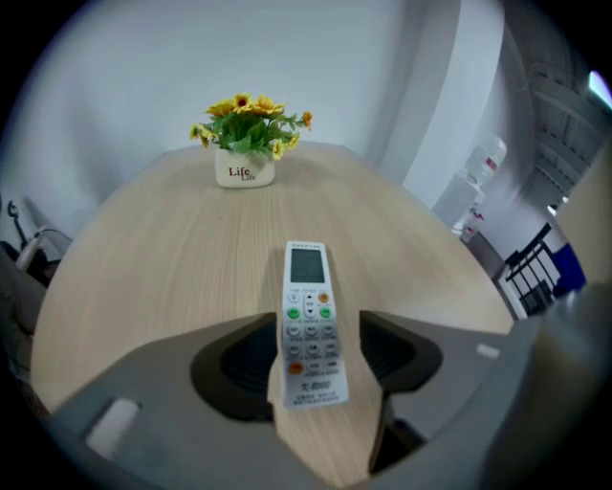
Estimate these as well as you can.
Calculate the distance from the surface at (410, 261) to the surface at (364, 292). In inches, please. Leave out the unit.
4.2

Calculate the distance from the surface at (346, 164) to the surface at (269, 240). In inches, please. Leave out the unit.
16.9

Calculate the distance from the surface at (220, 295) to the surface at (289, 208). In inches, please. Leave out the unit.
6.4

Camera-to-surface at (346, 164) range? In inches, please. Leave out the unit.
18.0

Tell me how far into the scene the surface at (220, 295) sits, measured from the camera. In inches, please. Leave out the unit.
4.8

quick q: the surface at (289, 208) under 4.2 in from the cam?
no

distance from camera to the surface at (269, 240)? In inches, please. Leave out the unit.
7.1

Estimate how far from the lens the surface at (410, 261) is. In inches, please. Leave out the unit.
7.6

